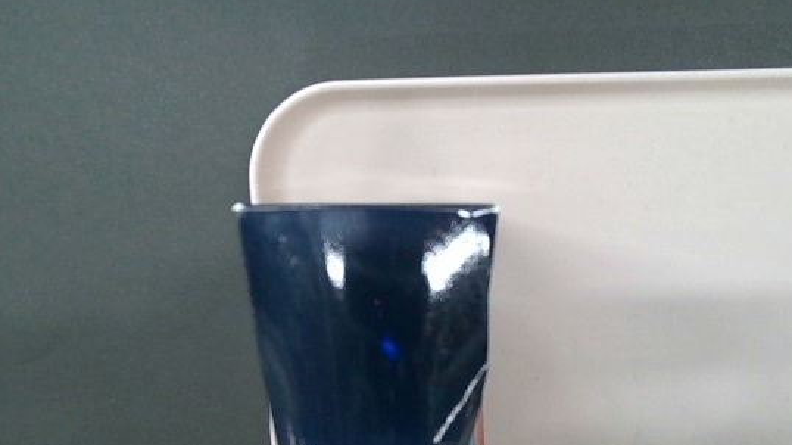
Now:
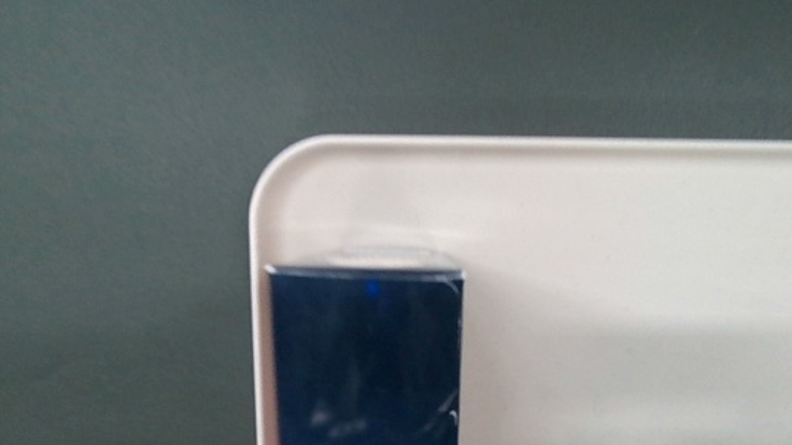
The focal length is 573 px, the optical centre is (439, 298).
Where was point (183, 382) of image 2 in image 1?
[188, 360]
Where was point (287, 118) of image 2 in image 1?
[287, 65]
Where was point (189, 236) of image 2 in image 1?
[186, 201]
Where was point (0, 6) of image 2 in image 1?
out of view
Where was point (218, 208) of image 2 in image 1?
[216, 168]
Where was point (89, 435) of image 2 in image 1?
[92, 419]
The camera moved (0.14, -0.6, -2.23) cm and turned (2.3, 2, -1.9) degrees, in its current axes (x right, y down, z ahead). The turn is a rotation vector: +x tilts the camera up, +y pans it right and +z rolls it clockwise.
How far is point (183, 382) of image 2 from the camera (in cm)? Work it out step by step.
In image 1: (188, 360)
Lens distortion: small
With the camera's turn undone = (188, 360) rotated by (-2.3, -2, 1.9) degrees = (160, 376)
Parallax in x = 160 - 183 = -23 px
Pixels from centre = 160 - 439 = -279 px
Depth = (focal length * move right - pixels from centre * move ahead) / parallax = (573 * 0.14 - (-279) * (-2.23)) / (-23) = (80.22 - 622.17) / (-23) = -541.95 / (-23) = 23.6 cm
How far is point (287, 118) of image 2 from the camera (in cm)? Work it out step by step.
In image 1: (287, 65)
Lens distortion: small
With the camera's turn undone = (287, 65) rotated by (-2.3, -2, 1.9) degrees = (275, 84)
Parallax in y = 84 - 118 = -34 px
Pixels from centre = 84 - 298 = -214 px
Depth = (focal length * move down - pixels from centre * move ahead) / parallax = (573 * (-0.6) - (-214) * (-2.23)) / (-34) = (-343.8 - 477.22) / (-34) = -821.02 / (-34) = 24.1 cm
